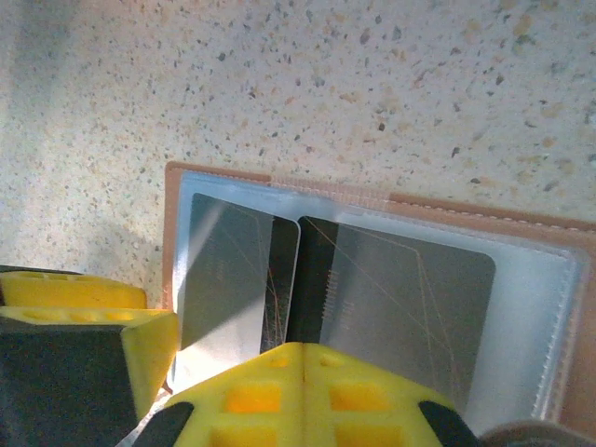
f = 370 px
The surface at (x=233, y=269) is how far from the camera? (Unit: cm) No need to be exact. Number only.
13
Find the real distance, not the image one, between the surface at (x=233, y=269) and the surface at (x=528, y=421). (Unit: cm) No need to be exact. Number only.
9
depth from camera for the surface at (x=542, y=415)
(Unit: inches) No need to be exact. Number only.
3
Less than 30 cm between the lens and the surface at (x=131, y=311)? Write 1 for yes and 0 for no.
1
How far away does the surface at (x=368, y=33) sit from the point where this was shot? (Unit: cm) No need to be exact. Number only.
11
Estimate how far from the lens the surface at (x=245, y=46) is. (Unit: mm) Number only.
135
